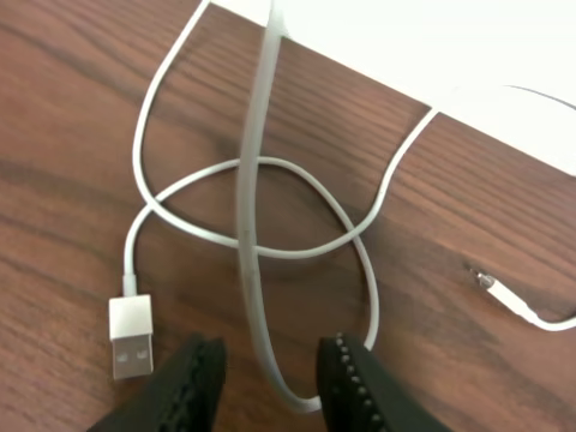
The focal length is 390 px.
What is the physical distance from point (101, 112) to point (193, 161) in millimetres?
48

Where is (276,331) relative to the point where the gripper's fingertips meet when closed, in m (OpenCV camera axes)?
(0.001, 0.009, 0.049)

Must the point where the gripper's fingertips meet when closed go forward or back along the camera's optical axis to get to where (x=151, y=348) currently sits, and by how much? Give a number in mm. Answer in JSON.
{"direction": "forward", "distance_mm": 38}

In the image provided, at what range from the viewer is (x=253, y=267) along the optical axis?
0.504 ft

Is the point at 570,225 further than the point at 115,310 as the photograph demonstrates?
Yes

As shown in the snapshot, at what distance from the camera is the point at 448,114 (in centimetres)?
21.2

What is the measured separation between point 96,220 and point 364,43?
0.153 m

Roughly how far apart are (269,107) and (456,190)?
9.9cm

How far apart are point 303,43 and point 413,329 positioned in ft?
0.511

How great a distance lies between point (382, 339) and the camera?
152 millimetres

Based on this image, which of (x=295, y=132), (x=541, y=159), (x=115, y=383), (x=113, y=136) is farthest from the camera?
(x=541, y=159)

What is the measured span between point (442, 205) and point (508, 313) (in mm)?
54

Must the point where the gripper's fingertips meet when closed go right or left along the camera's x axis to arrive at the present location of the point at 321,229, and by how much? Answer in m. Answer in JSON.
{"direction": "right", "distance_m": 0.019}

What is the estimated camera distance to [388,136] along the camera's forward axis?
0.198 m

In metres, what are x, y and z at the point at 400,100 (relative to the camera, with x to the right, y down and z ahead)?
(0.060, -0.062, 0.211)

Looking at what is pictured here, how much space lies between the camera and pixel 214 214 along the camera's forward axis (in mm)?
160

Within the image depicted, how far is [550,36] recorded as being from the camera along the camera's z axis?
0.163 m

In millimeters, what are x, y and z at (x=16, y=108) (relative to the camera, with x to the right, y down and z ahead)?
(-117, -46, 161)

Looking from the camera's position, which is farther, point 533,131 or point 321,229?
point 533,131

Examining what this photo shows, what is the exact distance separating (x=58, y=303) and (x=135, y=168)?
0.193 ft

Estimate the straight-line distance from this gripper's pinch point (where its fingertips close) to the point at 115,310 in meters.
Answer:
0.067

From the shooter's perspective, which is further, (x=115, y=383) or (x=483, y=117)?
(x=483, y=117)

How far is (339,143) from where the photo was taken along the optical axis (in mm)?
189

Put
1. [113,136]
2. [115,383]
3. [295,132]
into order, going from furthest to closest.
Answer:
[295,132]
[113,136]
[115,383]

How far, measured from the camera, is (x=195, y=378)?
0.266 ft

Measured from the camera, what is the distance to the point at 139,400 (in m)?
0.061

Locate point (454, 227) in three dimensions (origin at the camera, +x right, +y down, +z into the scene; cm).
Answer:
(7.6, 0.5, 18.2)
